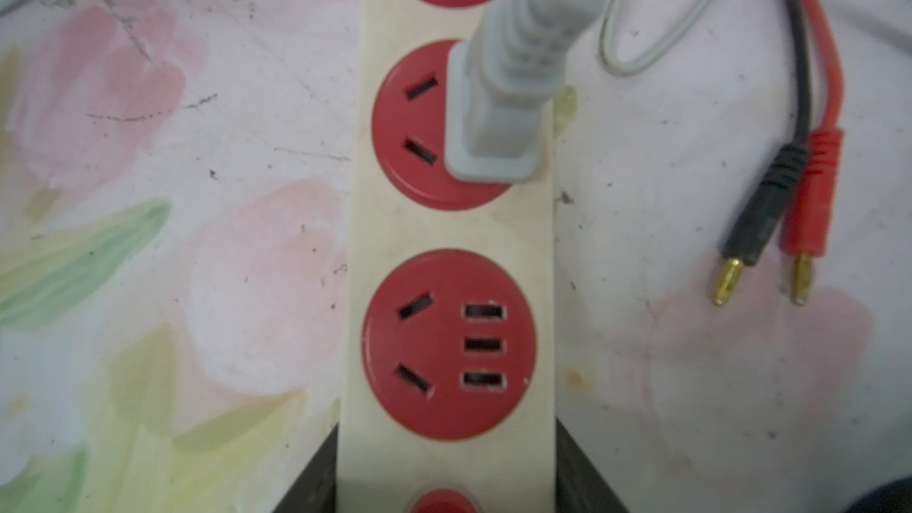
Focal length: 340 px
I'd like to know the vertical offset, gripper frame, from my fingers' line to the white plug. Answer in a sentence.
Answer:
I'd say 8.5 cm up.
what's the side-to-side gap from the fingers to the white plug
Tell me briefly.
Answer:
Best guess: 1.0 cm right.
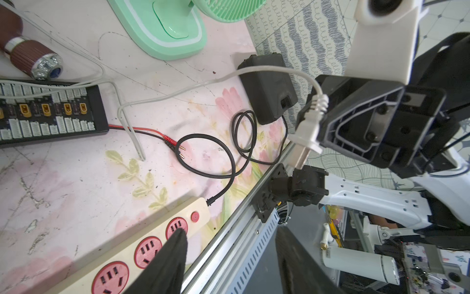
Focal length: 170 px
I'd like to know the vertical offset, gripper frame, from my fingers' line to the black connector board at column 66, row 114. Answer in a sentence.
Answer:
I'd say 2.4 cm up.
what's the side-to-side gap from the fingers to the black connector board at column 66, row 114
Tell me briefly.
Answer:
Best guess: 21.0 cm left.
